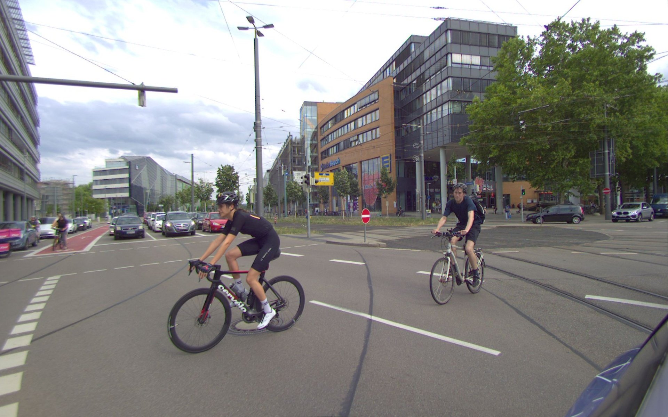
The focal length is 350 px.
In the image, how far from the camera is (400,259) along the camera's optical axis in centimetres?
1005

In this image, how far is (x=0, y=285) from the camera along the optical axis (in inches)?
327

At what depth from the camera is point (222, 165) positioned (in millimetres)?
32851

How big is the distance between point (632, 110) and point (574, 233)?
25296 mm

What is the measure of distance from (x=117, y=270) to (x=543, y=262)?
1171 cm

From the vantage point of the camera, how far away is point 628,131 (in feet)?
115

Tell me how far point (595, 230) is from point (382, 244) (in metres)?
12.4

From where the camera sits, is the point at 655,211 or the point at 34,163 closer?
the point at 655,211

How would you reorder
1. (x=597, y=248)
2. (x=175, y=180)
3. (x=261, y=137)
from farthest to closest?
(x=175, y=180) > (x=261, y=137) > (x=597, y=248)

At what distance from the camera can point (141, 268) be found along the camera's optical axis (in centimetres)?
977

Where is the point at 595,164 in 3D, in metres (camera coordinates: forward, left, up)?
(34.32, -26.38, 3.81)

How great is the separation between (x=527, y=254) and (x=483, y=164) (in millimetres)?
33373

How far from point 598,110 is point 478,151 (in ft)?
37.4

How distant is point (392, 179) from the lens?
58801mm

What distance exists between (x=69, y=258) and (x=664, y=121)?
54568mm

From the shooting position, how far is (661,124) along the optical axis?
123 feet

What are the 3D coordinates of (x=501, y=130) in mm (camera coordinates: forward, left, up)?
(36882, -18378, 7625)

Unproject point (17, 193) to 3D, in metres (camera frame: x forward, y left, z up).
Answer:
(43.10, 38.90, 1.40)

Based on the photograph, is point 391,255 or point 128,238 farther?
point 128,238

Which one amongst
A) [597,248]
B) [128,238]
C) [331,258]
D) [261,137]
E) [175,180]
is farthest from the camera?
[175,180]

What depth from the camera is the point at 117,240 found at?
2052 cm

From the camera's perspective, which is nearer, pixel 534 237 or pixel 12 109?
pixel 534 237

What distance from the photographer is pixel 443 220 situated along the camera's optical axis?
236 inches
